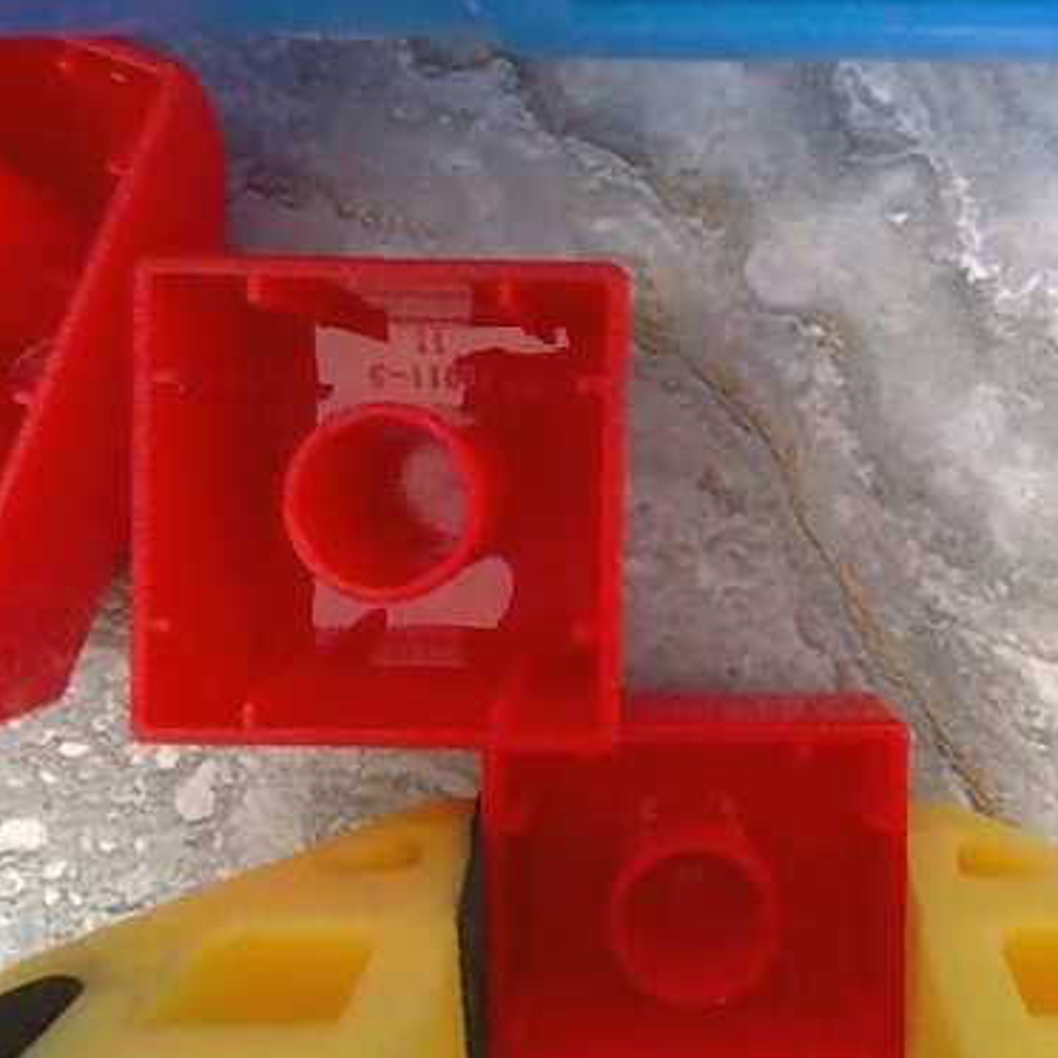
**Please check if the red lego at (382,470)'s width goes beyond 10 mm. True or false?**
True

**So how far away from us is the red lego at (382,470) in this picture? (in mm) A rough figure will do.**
83

